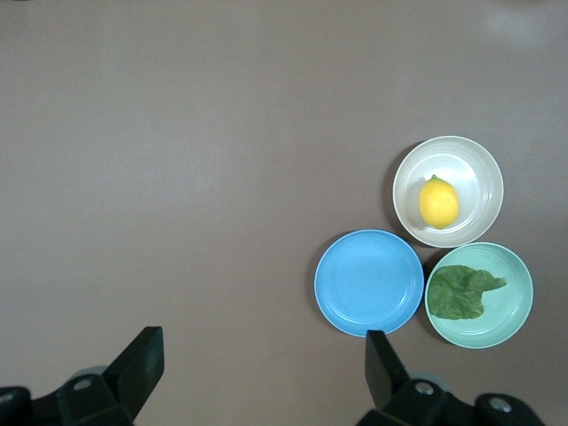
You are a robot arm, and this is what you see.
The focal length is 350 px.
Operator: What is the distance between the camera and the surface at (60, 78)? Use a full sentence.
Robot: The surface at (60, 78) lies at roughly 609 millimetres from the camera.
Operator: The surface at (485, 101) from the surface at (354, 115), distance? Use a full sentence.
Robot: Between the surface at (485, 101) and the surface at (354, 115), the distance is 239 millimetres.
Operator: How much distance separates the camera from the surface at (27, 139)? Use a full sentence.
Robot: From the lens, the surface at (27, 139) is about 617 millimetres away.
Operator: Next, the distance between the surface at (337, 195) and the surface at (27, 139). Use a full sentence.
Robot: A straight line from the surface at (337, 195) to the surface at (27, 139) would be 572 millimetres long.
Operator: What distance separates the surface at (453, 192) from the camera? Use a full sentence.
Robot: The camera's distance to the surface at (453, 192) comes out to 576 millimetres.
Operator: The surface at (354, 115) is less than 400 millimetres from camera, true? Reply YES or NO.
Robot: NO
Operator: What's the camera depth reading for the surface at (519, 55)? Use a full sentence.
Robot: Measured from the camera, the surface at (519, 55) is 610 millimetres away.
